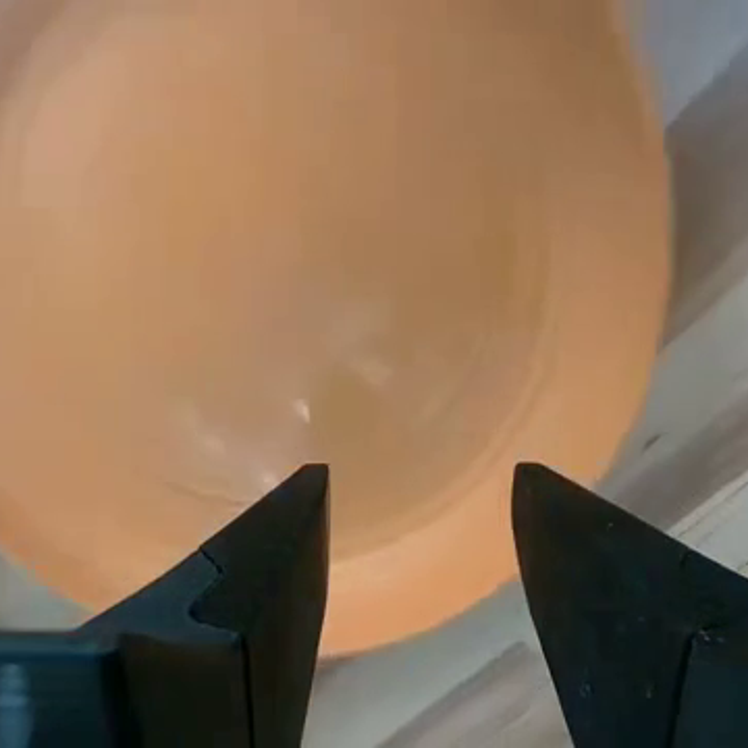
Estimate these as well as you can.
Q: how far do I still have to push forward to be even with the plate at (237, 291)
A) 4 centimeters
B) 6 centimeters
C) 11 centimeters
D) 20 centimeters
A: C
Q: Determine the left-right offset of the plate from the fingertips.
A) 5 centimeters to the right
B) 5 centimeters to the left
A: B
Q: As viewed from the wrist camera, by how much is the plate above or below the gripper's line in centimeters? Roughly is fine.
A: 1 centimeter up
